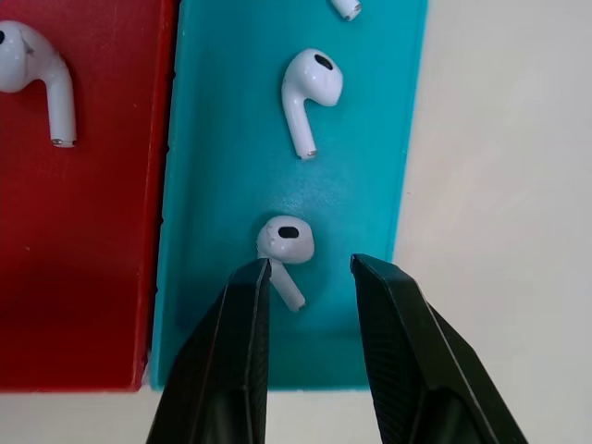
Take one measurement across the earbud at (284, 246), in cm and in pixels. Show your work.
Actual span: about 2.6 cm
Endpoints: (277, 292), (290, 215)
Apparent span = sqrt((290 - 277)^2 + (292 - 215)^2) = 78 px
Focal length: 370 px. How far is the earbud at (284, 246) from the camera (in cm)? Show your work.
Depth = focal length * actual span / apparent span = 370 * 2.6 / 78 = 12.3 cm
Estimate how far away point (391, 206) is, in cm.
13.6
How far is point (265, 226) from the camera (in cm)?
12.2
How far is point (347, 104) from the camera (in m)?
0.12
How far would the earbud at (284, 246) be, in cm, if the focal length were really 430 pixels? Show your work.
Depth = focal length * actual span / apparent span = 430 * 2.6 / 78 = 14.3 cm
